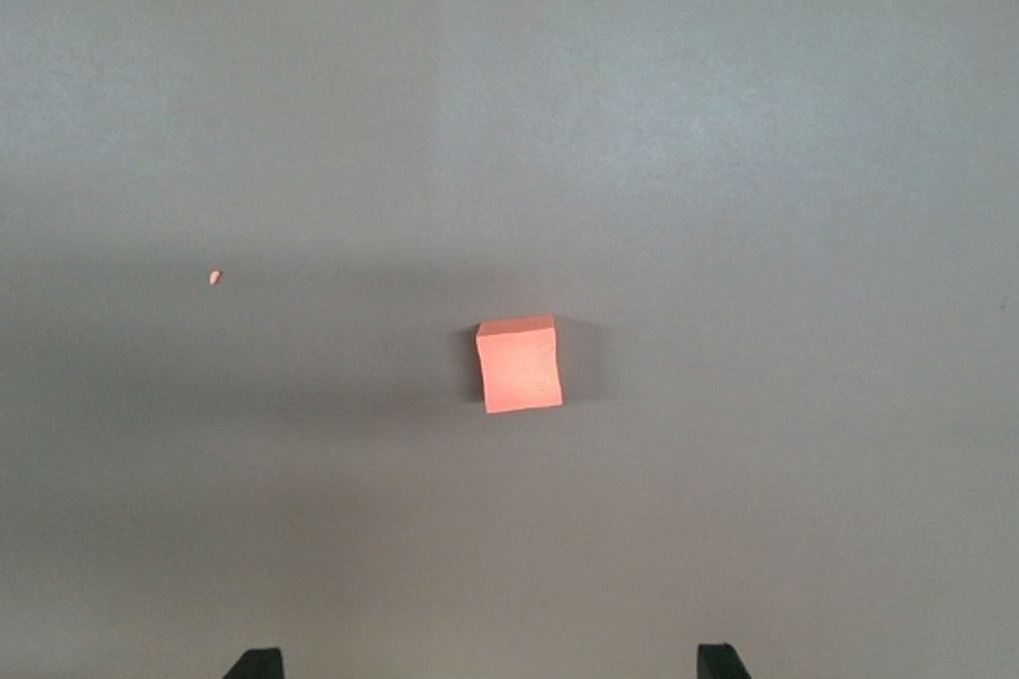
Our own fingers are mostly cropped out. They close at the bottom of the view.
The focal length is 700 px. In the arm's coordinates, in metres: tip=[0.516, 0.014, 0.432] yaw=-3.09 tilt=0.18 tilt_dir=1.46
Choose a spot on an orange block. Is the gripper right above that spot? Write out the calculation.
Orange block: at (520, 364)
Going straight down, the gripper lands at: (532, 331)
Error right in the picture ≈ -0.010 m
Error up in the picture ≈ -0.026 m
Picture right, in the arm's axes = (cos(yaw), sin(yaw)) = (cos(-3.09), sin(-3.09)) = (-0.999, -0.052)
Picture up, in the arm's axes = (-sin(yaw), cos(yaw)) = (0.052, -0.999)
Move = error right · picture right + error up · picture up = -0.010 · (-0.999, -0.052) + (-0.026) · (0.052, -0.999) = (0.009, 0.026) m
Goal = tip + move = (0.516, 0.014) + (0.009, 0.026) = (0.525, 0.040) m
Length of the move = √(0.009² + 0.026²) = 0.028 m
Lined up (within 0.02 m)? 0.028 ≥ 0.02, so no
